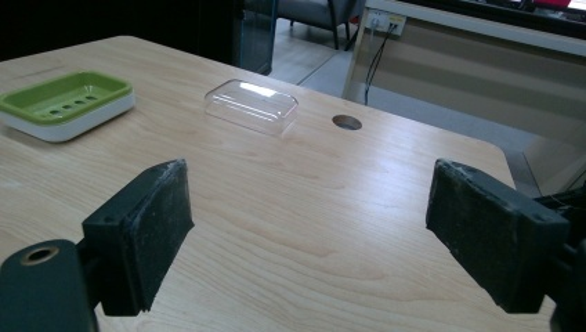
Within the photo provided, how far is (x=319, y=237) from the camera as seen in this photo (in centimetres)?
28.9

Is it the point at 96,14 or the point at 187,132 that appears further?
the point at 96,14

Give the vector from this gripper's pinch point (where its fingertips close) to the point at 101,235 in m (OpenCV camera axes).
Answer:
(-0.047, 0.008, -0.052)

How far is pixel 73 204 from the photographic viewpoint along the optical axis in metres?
0.281

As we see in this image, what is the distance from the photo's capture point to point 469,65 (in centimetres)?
141.4

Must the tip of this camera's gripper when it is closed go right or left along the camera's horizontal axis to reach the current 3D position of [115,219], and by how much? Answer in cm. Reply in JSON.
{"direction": "left", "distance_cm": 4.5}

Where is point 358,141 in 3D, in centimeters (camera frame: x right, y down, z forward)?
(9.7, -3.5, 44.3)

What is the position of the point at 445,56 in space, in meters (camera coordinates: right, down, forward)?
(0.730, -0.522, 1.423)

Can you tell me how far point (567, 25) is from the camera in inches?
52.14

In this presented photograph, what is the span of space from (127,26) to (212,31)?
555mm

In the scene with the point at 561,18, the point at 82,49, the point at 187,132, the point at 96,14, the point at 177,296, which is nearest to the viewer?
the point at 177,296

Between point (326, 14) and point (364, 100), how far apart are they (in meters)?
1.294

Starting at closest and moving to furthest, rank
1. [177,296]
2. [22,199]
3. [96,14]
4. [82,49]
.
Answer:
[177,296] → [22,199] → [82,49] → [96,14]

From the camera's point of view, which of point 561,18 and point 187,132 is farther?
point 561,18

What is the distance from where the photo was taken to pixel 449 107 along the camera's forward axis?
154.2 centimetres

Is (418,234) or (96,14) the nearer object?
(418,234)

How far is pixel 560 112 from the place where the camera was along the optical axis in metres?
1.409

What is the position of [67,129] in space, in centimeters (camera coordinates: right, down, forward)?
(-25.6, -4.1, 33.9)

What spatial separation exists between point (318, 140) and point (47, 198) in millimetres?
315

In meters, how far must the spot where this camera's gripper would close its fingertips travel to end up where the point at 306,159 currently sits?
0.277

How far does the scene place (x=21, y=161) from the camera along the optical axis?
1.050 feet

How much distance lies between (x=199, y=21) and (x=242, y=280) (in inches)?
69.63

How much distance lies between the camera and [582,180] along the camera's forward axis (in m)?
1.633

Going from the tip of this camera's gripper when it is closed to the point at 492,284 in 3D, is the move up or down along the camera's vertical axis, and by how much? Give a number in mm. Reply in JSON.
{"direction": "down", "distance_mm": 23}

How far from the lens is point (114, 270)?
6.3 cm

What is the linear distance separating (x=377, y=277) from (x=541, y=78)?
1.601 meters

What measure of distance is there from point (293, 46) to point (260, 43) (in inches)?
47.78
